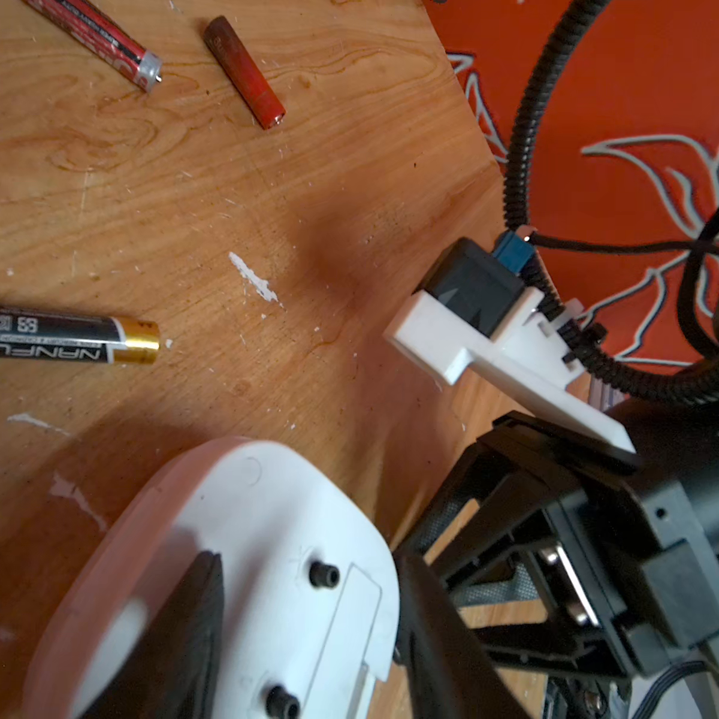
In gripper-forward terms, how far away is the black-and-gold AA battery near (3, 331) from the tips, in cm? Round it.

3 cm

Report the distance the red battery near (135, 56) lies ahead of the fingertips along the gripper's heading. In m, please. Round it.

0.12 m

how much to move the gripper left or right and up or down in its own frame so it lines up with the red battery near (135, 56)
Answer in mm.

left by 69 mm, up by 112 mm

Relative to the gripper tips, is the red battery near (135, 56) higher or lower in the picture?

higher

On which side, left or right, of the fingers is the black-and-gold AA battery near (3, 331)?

left

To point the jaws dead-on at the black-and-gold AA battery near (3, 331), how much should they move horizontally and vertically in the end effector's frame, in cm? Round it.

left by 8 cm, up by 4 cm

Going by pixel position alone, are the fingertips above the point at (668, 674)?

yes

